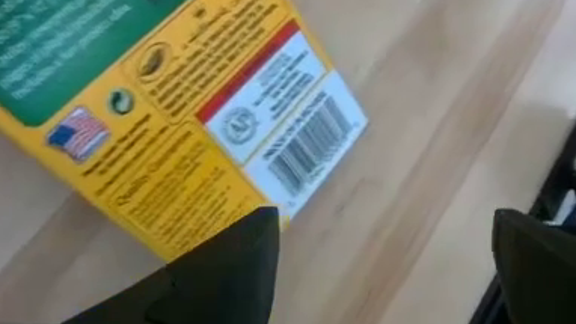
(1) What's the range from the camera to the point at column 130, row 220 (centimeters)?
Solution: The depth is 11.4 cm.
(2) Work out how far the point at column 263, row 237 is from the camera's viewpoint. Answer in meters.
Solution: 0.093 m, roughly.
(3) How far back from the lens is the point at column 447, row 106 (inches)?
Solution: The point at column 447, row 106 sits about 7.5 in away.
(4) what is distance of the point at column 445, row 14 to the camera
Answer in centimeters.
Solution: 18.1 cm or so.
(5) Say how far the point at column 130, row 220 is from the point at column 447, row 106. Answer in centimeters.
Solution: Somewhere around 13.1 cm.
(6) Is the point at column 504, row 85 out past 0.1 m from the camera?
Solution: Yes
